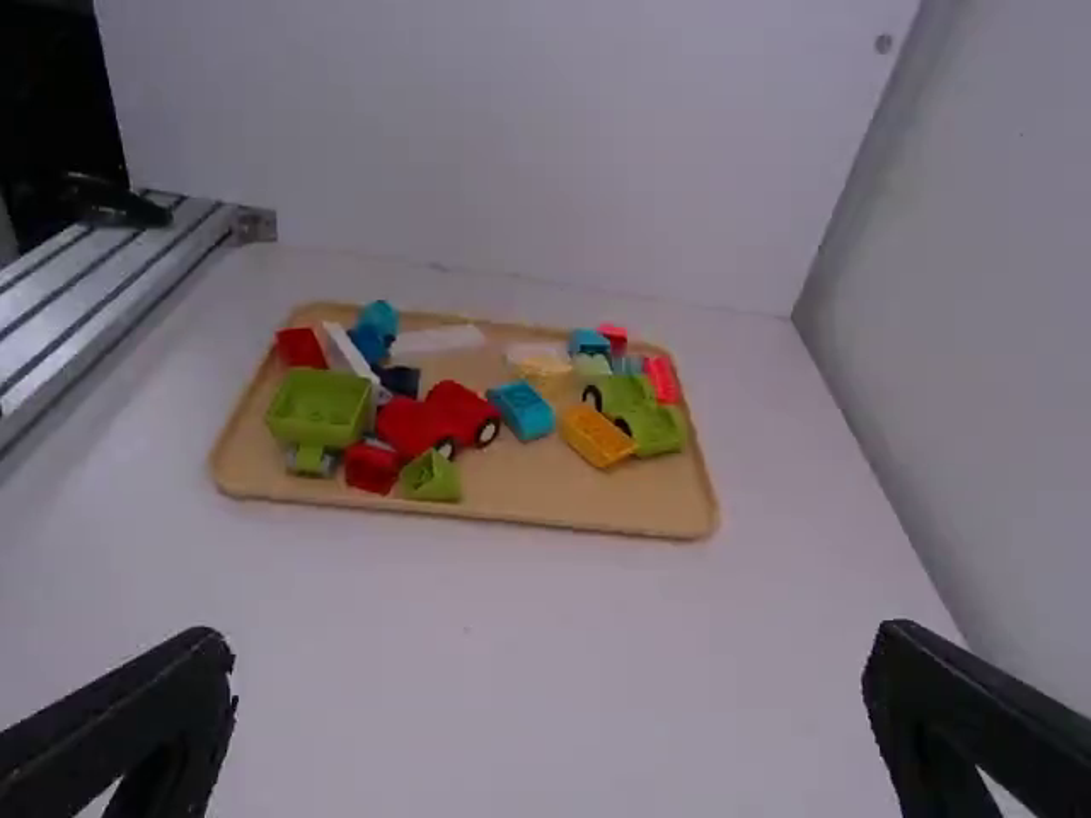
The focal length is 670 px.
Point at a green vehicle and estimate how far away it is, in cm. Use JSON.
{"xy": [316, 416], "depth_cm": 49.8}
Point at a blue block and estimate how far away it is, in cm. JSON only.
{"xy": [529, 416], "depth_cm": 55.3}
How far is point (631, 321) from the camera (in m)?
0.76
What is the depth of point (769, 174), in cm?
72.6
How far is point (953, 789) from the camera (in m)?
0.08
